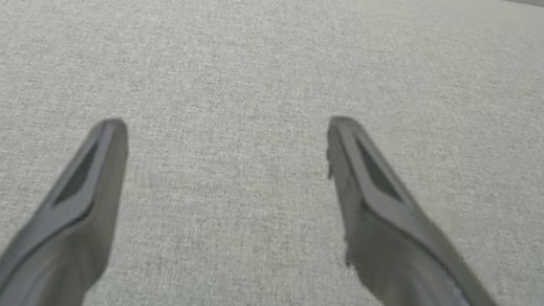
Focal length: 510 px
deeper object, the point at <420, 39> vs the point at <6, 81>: The point at <420, 39>.
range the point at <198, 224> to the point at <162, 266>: 24 mm.
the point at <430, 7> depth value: 426 mm.
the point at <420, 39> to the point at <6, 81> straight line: 270 mm.
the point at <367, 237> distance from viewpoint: 86 mm.
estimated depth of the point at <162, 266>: 198 mm.
